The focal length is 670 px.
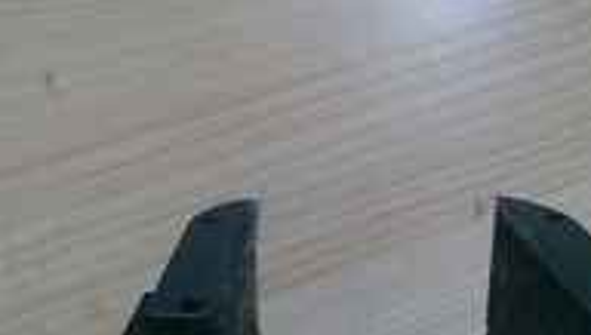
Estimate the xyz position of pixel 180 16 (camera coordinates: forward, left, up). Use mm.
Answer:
(267, 45, 59)

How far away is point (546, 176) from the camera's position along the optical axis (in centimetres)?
21.0

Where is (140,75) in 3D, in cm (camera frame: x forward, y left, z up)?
(24.6, 5.6, 3.3)

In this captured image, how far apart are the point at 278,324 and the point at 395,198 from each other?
0.181ft

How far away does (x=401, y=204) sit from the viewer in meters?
0.204

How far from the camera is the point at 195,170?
21.5cm

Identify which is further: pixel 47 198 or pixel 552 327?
pixel 47 198

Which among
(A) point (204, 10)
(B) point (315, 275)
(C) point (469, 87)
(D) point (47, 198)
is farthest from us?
(A) point (204, 10)

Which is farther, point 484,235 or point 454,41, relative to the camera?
point 454,41

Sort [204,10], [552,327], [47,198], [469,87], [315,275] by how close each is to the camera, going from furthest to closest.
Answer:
1. [204,10]
2. [469,87]
3. [47,198]
4. [315,275]
5. [552,327]

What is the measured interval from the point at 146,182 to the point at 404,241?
8.3 cm

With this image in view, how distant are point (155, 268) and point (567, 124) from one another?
0.142 m

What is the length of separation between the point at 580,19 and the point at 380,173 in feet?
0.366

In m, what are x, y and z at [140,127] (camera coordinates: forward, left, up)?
(0.229, 0.053, 0.013)

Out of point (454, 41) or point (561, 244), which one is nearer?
point (561, 244)

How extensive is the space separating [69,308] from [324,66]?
4.84 inches

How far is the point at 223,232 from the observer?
0.095 meters

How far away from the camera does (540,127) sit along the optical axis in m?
0.224

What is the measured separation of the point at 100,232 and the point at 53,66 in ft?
0.267

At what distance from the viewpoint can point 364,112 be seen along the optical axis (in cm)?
23.0

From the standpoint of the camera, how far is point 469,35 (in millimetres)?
255

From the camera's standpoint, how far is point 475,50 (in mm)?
250

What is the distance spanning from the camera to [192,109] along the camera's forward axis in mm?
233
